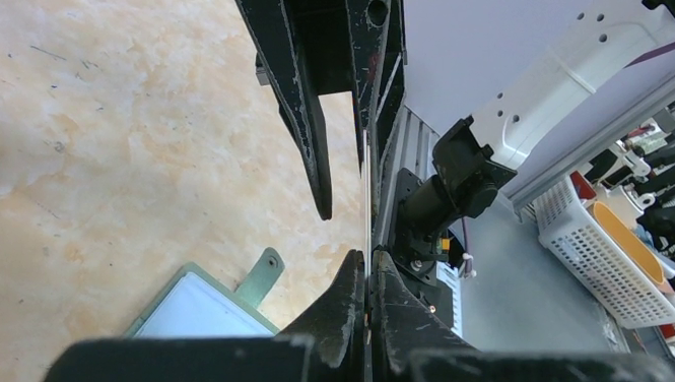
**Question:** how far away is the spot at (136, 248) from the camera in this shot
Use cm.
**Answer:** The spot at (136, 248) sits about 31.6 cm away.

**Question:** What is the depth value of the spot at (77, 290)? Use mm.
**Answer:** The depth is 275 mm.

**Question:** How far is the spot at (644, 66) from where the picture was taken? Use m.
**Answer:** The spot at (644, 66) sits about 0.695 m away.

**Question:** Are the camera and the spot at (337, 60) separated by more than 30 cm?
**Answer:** No

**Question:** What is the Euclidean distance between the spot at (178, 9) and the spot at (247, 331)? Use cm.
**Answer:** Looks like 41.0 cm.

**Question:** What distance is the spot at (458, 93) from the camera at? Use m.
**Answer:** The depth is 0.784 m.

